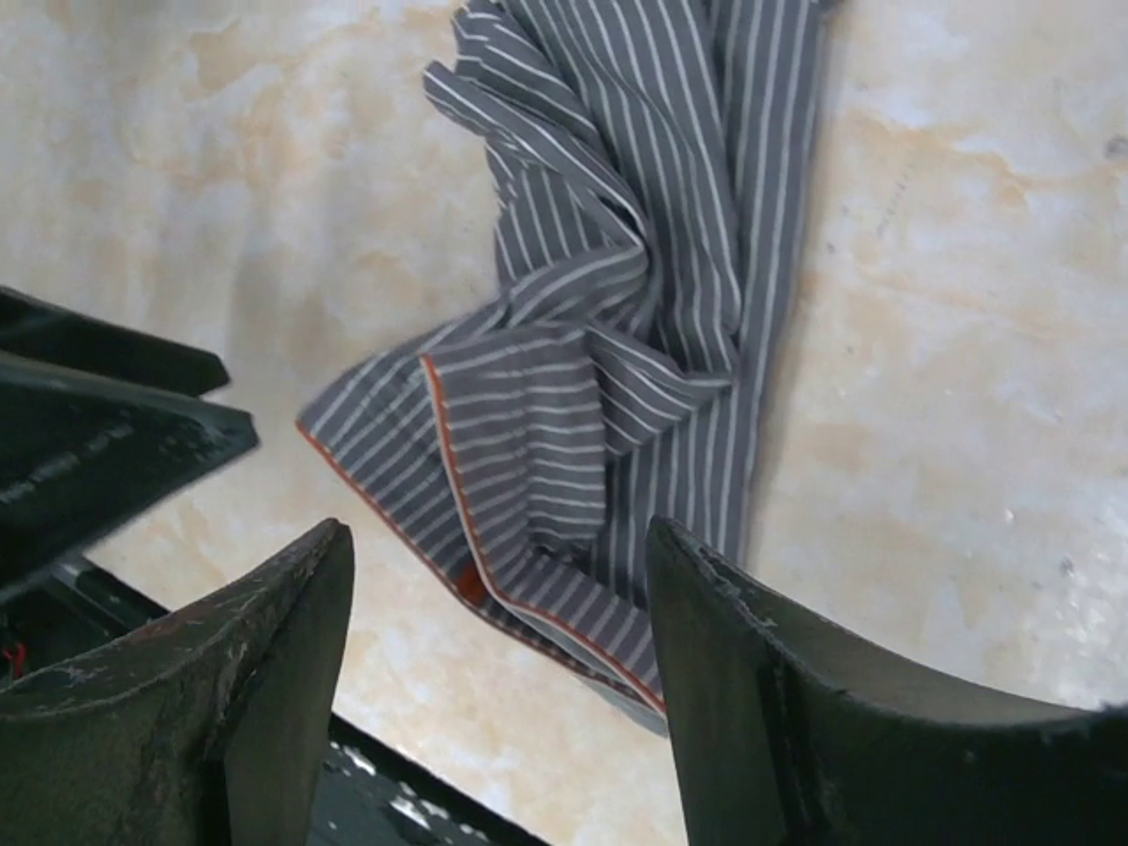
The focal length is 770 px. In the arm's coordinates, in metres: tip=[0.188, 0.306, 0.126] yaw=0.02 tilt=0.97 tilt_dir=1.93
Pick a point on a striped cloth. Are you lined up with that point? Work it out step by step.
Striped cloth: pixel (549, 423)
Spot straight below the gripper: (645, 501)
Gap right in the image ≈ -0.019 m
Gap up in the image ≈ 0.023 m
Image right, in the arm's axes = (cos(yaw), sin(yaw)) = (cos(0.02), sin(0.02)) = (1.000, 0.020)
Image up, in the arm's axes = (-sin(yaw), cos(yaw)) = (-0.020, 1.000)
Move = gap right * image right + gap up * image up = -0.019 * (1.000, 0.020) + 0.023 * (-0.020, 1.000) = (-0.019, 0.023) m
New position = tip + move = (0.188, 0.306) + (-0.019, 0.023) = (0.169, 0.329) m
Length of the move = sqrt((-0.019)^2 + 0.023^2) = 0.030 m
Lined up (within 0.02 m)? 0.030 >= 0.02, so no
